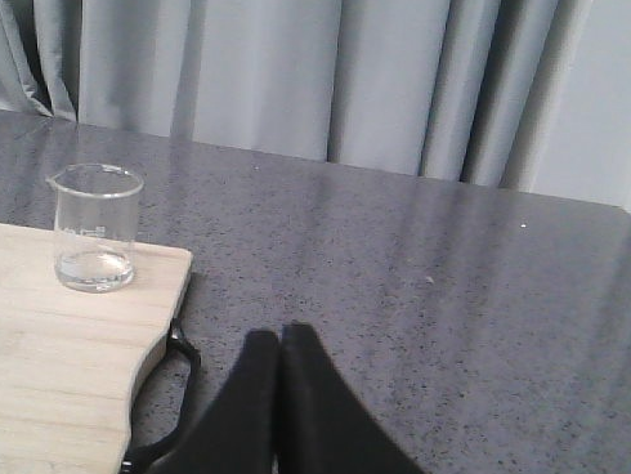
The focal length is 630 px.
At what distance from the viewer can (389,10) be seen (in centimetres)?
68.5

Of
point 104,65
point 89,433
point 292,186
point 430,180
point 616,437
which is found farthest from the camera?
point 430,180

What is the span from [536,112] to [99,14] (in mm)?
503

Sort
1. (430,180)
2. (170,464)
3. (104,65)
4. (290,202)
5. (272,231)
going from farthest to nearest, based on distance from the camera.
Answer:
(430,180), (104,65), (290,202), (272,231), (170,464)

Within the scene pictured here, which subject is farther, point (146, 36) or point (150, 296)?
point (146, 36)

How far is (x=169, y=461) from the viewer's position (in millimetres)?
74

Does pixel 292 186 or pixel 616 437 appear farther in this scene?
pixel 292 186

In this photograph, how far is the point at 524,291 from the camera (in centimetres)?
50.3

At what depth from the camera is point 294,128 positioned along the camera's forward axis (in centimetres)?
72.8

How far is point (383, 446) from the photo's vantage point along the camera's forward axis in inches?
3.06

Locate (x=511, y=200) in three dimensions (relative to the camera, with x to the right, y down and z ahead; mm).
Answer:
(220, -42, 721)

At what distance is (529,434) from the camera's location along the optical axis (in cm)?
34.2

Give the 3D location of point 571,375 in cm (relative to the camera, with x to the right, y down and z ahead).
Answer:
(15.6, 8.4, 40.2)

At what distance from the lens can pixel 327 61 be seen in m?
0.702

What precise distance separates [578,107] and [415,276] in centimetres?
35.5

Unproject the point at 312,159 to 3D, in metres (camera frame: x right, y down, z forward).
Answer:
(-0.004, -0.093, 0.744)

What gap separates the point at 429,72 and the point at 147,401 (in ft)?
1.703

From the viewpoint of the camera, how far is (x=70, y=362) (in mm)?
296

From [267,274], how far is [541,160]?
1.412ft

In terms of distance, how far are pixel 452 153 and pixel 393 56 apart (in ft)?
0.444

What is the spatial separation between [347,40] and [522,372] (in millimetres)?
445

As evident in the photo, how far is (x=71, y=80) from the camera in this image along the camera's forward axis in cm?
70.5

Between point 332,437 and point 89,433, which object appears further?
point 89,433
